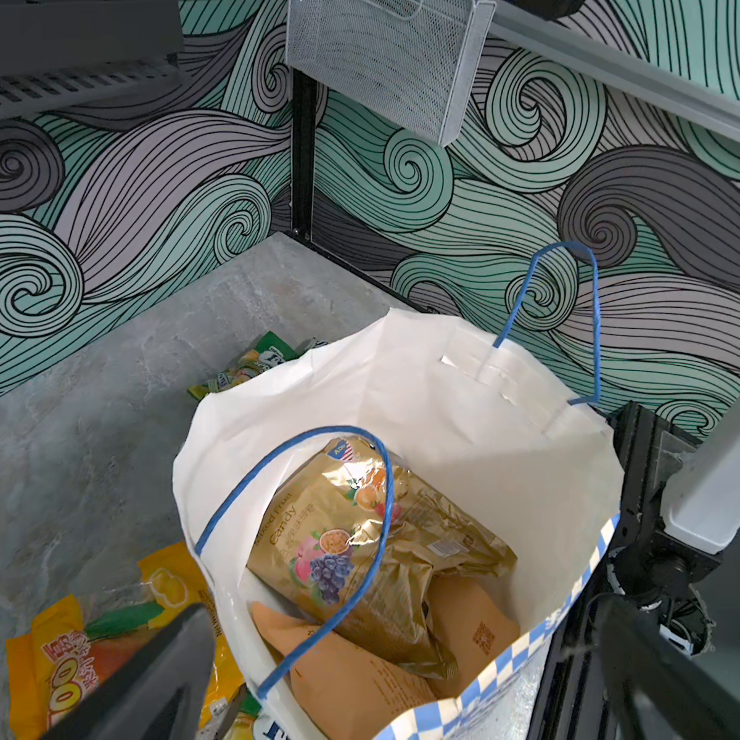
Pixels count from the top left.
**Question:** If something were placed exactly halfway between the mango packet at (174, 576) and the gold candy packet at (313, 550), would it appear to the right of the mango packet at (174, 576)? Format: JSON
**Answer:** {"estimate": "yes"}

**Question:** Which way should the camera turn, right or left, for the mango packet at (174, 576) to leave the frame before whatever is at the centre of the current view does? Format: JSON
**Answer:** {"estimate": "right"}

